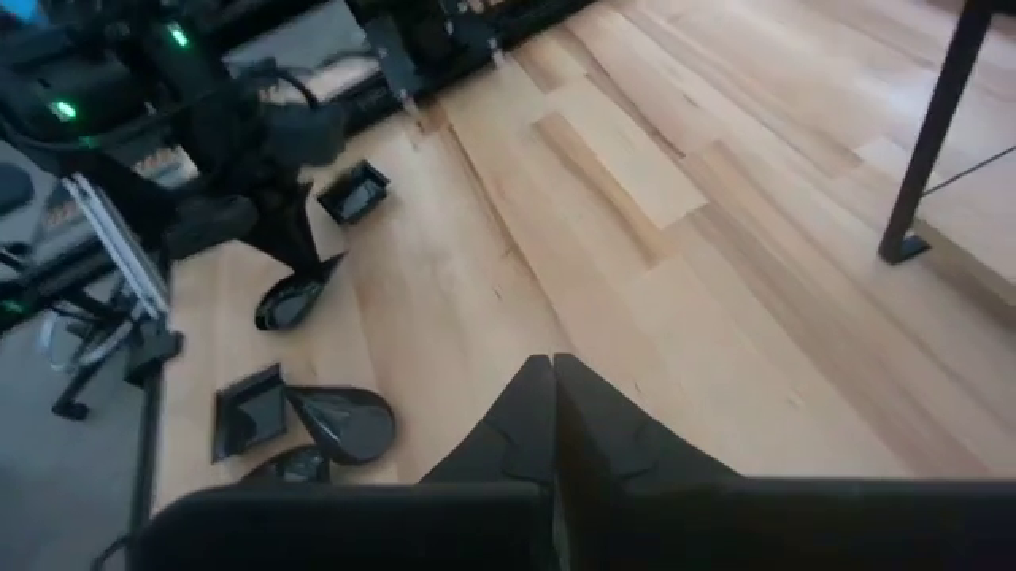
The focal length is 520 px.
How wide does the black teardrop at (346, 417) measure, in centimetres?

6.2 centimetres.

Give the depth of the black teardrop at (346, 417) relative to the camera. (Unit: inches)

13.7 inches.

